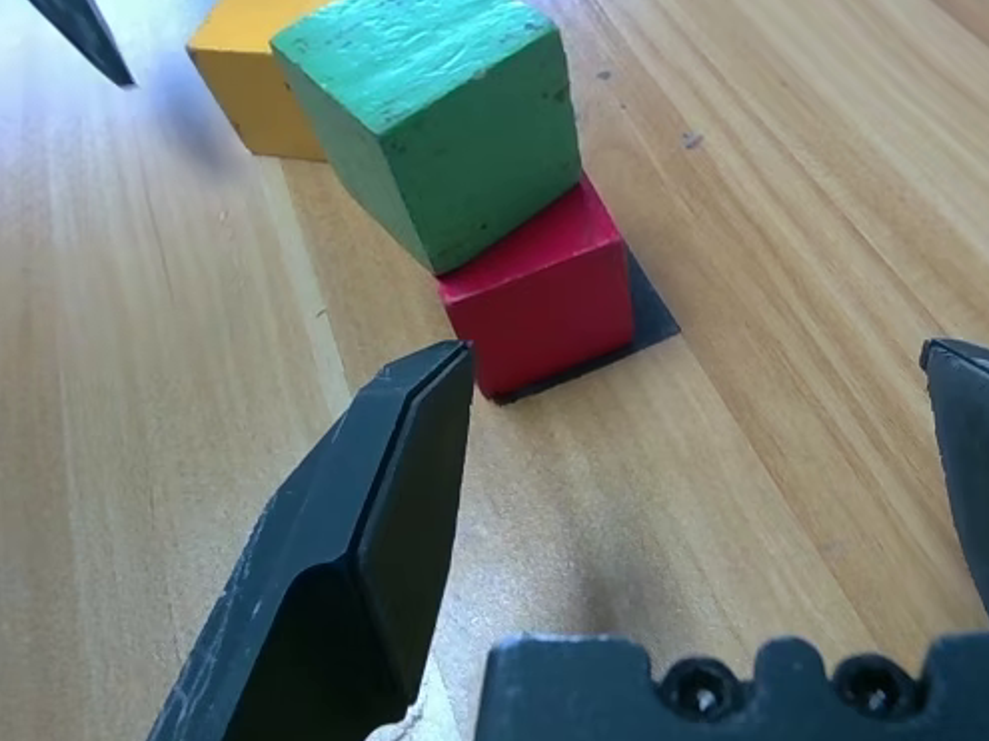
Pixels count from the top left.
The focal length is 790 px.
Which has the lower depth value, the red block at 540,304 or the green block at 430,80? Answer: the green block
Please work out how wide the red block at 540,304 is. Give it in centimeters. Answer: 3.9 centimeters
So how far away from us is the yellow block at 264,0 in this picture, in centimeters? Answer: 22.8 centimeters
